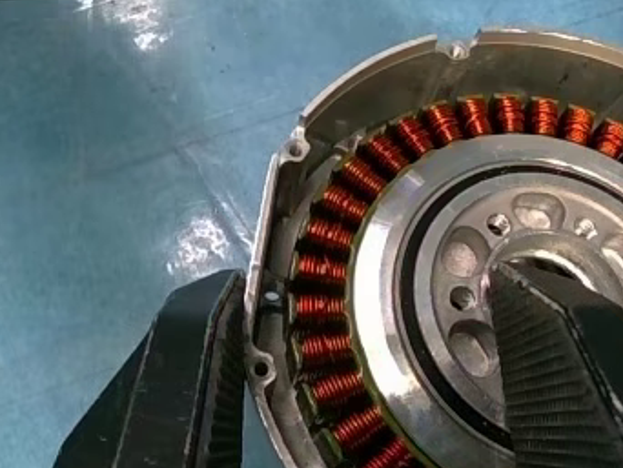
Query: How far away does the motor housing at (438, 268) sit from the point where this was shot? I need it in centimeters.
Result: 10.3 centimeters
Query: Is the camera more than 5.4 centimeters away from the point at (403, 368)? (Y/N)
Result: Y
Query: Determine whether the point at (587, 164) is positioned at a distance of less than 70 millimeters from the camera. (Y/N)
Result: N
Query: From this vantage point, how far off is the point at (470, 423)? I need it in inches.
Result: 3.8 inches
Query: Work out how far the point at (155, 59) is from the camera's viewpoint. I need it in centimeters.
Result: 16.0 centimeters
